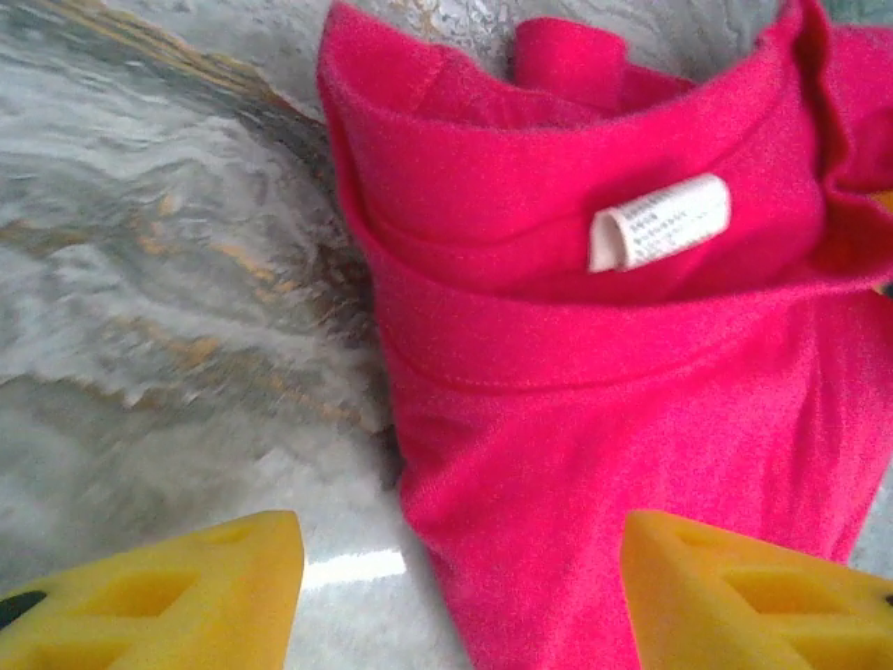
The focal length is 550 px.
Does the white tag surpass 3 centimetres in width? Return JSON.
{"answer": false}
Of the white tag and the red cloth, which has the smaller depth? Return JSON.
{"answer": "white tag"}
